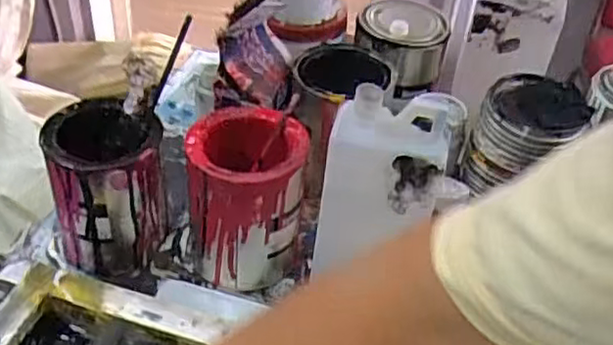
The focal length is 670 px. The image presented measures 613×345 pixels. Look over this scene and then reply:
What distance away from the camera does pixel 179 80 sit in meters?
0.958

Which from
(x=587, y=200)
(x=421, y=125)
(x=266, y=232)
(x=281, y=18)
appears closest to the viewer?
(x=587, y=200)

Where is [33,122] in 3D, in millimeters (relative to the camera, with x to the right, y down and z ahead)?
(-518, -96, 1272)

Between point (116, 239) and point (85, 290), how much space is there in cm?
6.1

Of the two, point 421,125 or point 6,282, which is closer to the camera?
point 421,125

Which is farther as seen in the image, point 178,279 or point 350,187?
point 178,279

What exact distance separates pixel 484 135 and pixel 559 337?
1.483ft

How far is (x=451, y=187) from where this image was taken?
0.627 metres

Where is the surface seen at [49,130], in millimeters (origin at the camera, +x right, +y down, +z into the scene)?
(-230, -37, 600)

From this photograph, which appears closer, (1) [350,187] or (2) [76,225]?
(1) [350,187]

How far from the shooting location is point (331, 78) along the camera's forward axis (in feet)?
2.412

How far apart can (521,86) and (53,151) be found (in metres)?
0.481

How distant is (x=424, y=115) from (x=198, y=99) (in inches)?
14.51

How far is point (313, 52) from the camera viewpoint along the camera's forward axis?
2.391 feet

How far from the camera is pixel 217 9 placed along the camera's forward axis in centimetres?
222.9

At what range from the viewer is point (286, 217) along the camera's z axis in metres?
0.618

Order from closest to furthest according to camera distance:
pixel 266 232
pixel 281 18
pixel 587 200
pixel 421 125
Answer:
pixel 587 200
pixel 421 125
pixel 266 232
pixel 281 18

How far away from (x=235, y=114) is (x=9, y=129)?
28.63 inches

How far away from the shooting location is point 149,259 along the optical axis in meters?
0.684

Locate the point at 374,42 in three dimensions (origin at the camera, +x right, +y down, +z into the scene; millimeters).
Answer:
(76, -146, 763)

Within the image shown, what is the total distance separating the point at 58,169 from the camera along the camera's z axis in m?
0.595

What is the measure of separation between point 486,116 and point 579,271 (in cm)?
46.3

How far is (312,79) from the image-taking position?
2.389ft
